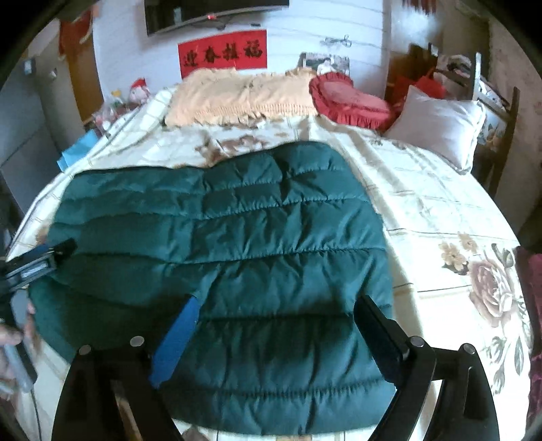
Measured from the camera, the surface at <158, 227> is 15.3cm away.
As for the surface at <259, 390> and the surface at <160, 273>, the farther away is the surface at <160, 273>.
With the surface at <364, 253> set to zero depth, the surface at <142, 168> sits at 7.5cm.
